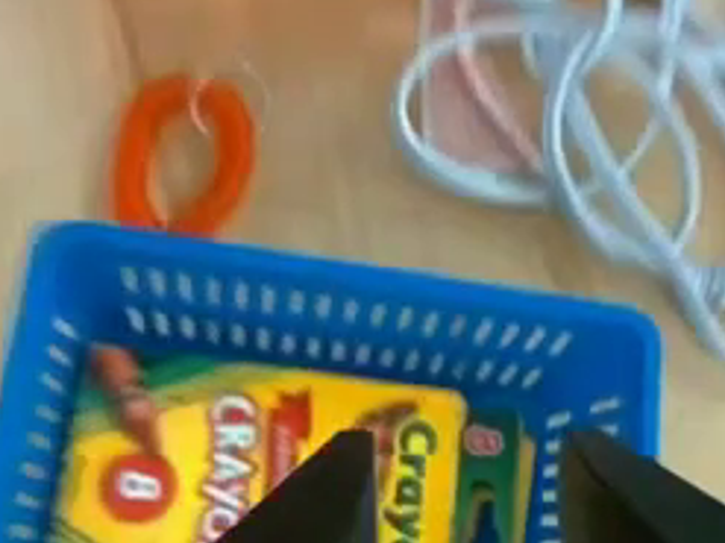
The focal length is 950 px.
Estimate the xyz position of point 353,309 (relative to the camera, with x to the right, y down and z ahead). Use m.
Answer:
(-0.002, 0.010, 0.240)

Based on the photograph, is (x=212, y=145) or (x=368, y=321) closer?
(x=368, y=321)

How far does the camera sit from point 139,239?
22.8 centimetres

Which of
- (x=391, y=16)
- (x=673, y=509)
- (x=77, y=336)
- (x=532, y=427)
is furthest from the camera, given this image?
(x=391, y=16)

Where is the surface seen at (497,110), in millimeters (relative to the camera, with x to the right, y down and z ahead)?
(41, -49, 294)

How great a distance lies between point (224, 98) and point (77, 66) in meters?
0.047

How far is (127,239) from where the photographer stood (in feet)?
0.748

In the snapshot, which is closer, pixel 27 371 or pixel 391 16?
pixel 27 371

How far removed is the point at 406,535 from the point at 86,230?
0.349 ft

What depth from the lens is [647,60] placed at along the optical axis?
31.0 cm

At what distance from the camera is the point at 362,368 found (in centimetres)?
26.0

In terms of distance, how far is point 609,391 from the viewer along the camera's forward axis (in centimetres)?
24.3

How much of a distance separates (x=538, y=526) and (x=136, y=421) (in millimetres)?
110

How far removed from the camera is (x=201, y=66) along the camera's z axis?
0.308 meters

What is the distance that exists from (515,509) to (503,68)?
13.9cm

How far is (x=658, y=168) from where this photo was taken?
31.4cm

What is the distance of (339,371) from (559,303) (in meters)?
0.064

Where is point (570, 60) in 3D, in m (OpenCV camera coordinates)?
(0.062, -0.062, 0.285)

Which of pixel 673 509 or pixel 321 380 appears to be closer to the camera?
pixel 673 509

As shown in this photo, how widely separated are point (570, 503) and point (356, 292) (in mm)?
139

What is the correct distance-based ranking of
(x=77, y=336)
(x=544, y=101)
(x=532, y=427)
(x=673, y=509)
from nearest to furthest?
(x=673, y=509)
(x=77, y=336)
(x=532, y=427)
(x=544, y=101)

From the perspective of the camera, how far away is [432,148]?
302 millimetres

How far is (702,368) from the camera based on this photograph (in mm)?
296
